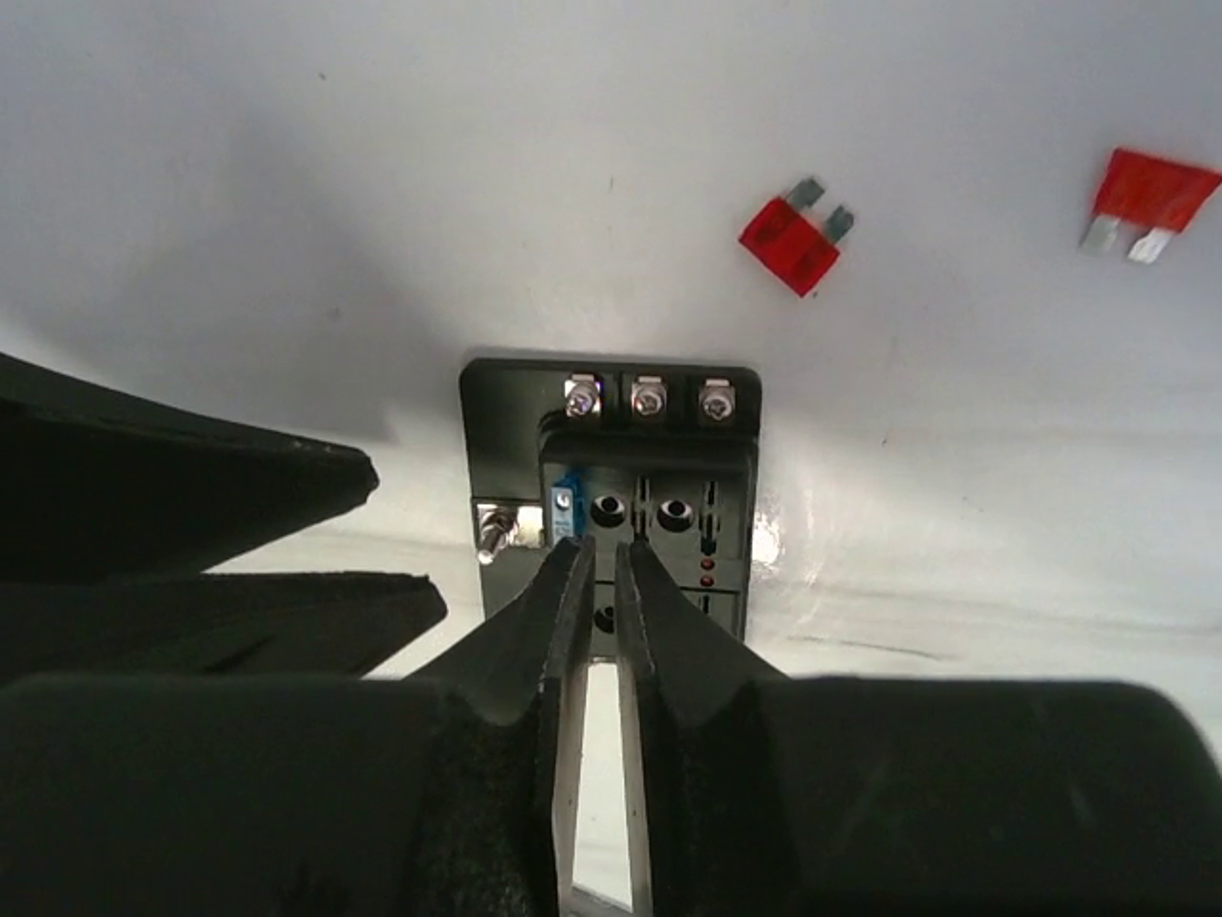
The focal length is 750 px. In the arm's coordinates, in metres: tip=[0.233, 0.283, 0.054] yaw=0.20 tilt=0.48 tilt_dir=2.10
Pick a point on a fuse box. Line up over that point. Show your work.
Fuse box: at (640, 501)
Spot straight below the gripper: (607, 505)
Error right in the image ≈ 0.007 m
Error up in the image ≈ 0.002 m
Image right, in the arm's axes = (cos(yaw), sin(yaw)) = (cos(0.20), sin(0.20)) = (0.980, 0.199)
Image up, in the arm's axes = (-sin(yaw), cos(yaw)) = (-0.199, 0.980)
Move = error right × image right + error up × image up = 0.007 × (0.980, 0.199) + 0.002 × (-0.199, 0.980) = (0.006, 0.003) m
New position = tip + move = (0.233, 0.283) + (0.006, 0.003) = (0.239, 0.286) m
Length of the move = √(0.006² + 0.003²) = 0.007 m
Already lined up (within 0.02 m)? 0.007 < 0.02, so yes
